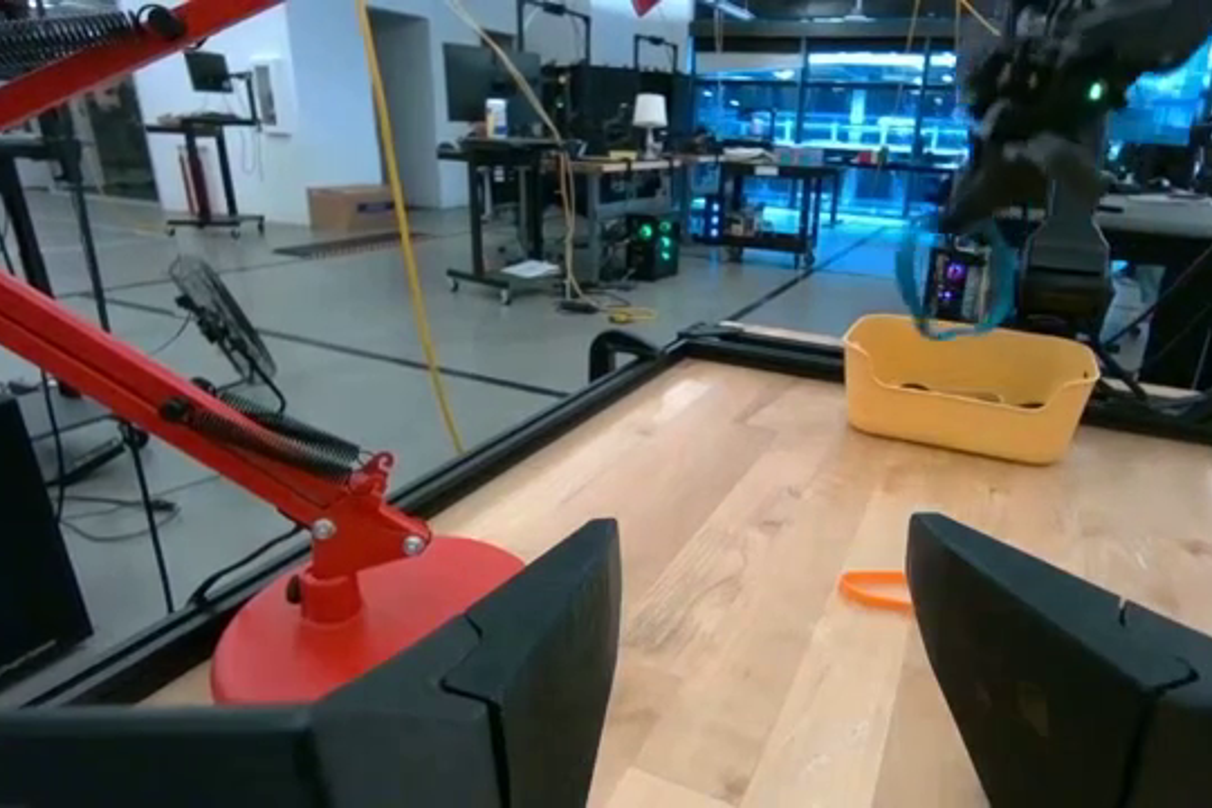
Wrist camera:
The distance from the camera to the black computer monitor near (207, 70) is 476 cm.
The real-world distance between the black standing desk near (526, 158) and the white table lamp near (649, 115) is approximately 83 cm.
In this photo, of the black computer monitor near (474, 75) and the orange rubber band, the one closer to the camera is the orange rubber band.
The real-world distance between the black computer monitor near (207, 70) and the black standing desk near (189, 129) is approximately 40 cm.
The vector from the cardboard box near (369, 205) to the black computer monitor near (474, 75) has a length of 193 cm.
